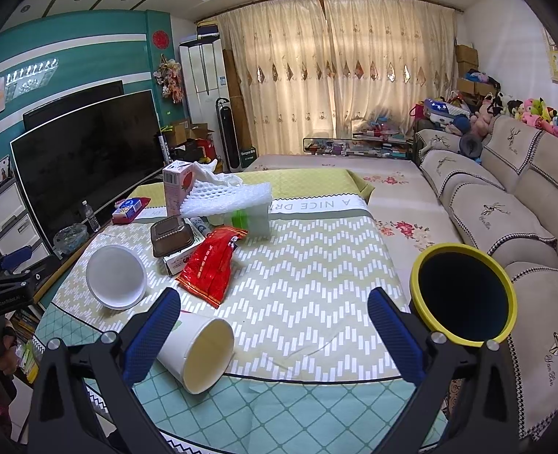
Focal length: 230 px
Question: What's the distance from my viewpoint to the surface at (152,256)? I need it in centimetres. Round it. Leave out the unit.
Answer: 35

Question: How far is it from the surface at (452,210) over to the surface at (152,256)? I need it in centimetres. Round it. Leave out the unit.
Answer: 148

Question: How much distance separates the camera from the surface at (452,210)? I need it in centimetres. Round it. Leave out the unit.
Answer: 107

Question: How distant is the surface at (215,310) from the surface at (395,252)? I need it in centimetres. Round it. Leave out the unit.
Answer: 100

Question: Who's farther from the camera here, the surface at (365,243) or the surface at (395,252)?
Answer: surface at (395,252)

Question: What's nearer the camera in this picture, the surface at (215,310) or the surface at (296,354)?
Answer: surface at (296,354)

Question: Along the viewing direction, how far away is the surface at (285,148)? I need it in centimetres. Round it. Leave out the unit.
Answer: 290

